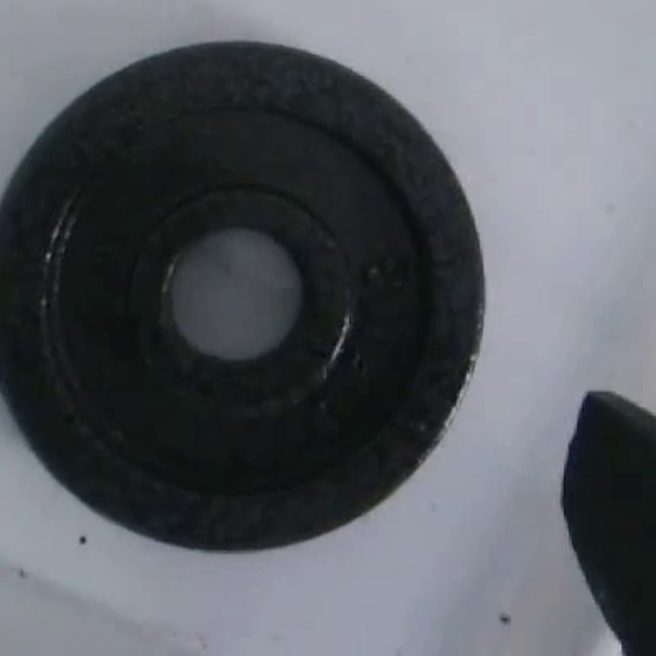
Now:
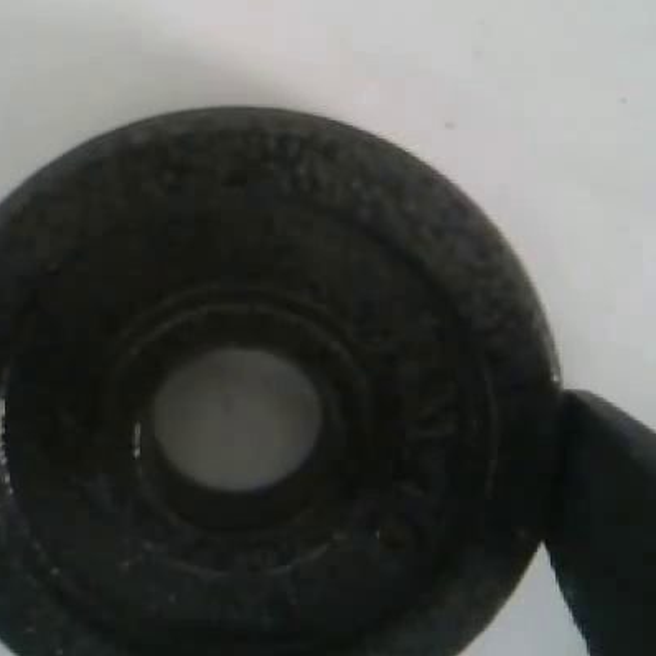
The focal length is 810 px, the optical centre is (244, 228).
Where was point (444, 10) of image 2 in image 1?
[397, 33]
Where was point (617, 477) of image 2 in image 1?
on the gripper
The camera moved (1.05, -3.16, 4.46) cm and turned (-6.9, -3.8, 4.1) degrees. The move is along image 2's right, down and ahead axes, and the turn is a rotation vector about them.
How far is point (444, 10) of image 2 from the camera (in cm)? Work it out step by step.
Match in image 1: (397, 33)
Lens distortion: small
With the camera's turn undone = (397, 33) rotated by (6.9, 3.8, -4.1) degrees = (442, -91)
Disparity in y = -91 - 10 = -101 px
Pixels from centre = -91 - 228 = -319 px
Depth = (focal length * move down - pixels from centre * move ahead) / disparity = (810 * (-3.16) - (-319) * 4.46) / (-101) = (-2559.6 - (-1422.74)) / (-101) = -1136.86 / (-101) = 11.3 cm
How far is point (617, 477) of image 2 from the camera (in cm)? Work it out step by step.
Match in image 1: it moves with the camera, so can't triangulate
Depth ~ 9.4 cm
